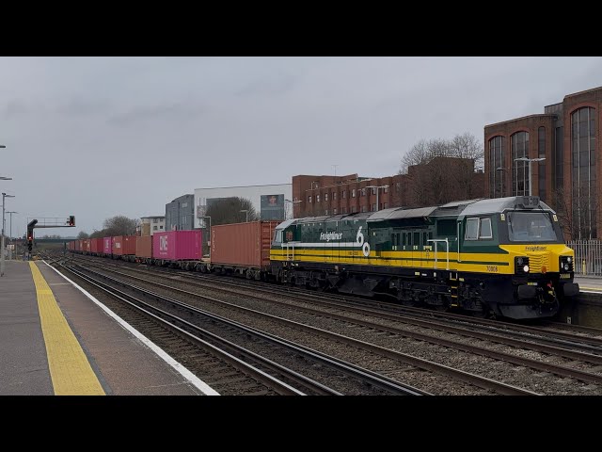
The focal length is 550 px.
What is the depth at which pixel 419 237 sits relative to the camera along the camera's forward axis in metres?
18.7

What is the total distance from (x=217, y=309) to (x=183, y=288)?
9.68m

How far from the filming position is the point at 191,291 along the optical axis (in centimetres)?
2828

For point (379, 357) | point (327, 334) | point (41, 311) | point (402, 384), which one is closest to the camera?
point (402, 384)

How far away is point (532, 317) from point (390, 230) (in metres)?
6.66

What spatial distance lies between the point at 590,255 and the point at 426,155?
31713 millimetres

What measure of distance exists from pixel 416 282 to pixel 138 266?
46700 mm

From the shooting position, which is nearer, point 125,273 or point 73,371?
point 73,371

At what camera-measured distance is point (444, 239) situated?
57.0 ft

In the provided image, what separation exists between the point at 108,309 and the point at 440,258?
11825 millimetres

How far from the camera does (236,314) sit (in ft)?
63.1

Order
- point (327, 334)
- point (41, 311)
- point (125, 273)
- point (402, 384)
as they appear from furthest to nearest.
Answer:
point (125, 273) > point (41, 311) > point (327, 334) > point (402, 384)

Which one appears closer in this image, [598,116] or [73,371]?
[73,371]

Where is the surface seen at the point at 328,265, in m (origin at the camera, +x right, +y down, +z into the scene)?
(1.24, 1.74, 24.59)

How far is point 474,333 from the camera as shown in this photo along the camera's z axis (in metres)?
13.8

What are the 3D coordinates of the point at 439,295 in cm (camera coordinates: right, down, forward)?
(455, 227, 1806)

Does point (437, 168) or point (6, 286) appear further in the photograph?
point (437, 168)

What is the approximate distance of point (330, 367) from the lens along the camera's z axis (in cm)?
1052

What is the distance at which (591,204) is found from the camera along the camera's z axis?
42.4 metres

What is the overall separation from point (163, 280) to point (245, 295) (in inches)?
544

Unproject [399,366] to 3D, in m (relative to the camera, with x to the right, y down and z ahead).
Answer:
(1.95, 2.78, 10.91)

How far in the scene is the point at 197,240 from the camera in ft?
155

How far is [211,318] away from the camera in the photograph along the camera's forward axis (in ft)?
57.1
